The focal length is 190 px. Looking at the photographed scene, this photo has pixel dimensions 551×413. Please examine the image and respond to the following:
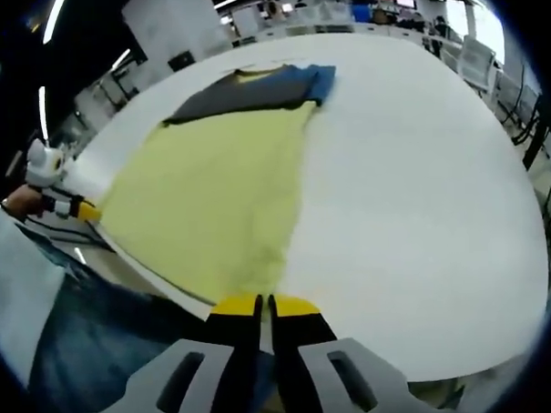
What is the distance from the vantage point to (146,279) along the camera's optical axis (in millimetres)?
148

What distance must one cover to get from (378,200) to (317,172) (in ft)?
0.19

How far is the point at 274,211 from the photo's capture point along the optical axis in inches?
5.93

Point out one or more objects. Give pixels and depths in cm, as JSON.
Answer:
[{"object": "table", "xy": [415, 201], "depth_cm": 12.4}]

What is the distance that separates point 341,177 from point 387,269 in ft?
0.27

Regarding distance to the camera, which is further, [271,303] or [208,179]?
[208,179]

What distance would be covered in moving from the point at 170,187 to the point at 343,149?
196 millimetres

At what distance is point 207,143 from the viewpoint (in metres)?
0.23

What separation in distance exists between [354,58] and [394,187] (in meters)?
0.41

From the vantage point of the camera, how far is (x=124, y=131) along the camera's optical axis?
54.1 centimetres

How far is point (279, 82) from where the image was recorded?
0.29m

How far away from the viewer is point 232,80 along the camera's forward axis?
15.06 inches

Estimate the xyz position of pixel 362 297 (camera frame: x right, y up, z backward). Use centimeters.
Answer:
(5.4, -5.5, -10.1)

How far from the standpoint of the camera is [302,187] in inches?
6.25

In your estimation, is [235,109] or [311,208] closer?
[311,208]

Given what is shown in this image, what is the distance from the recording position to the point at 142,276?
0.15 metres

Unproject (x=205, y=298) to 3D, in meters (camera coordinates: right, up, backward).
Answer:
(-0.051, -0.069, -0.125)

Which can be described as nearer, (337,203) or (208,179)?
(337,203)
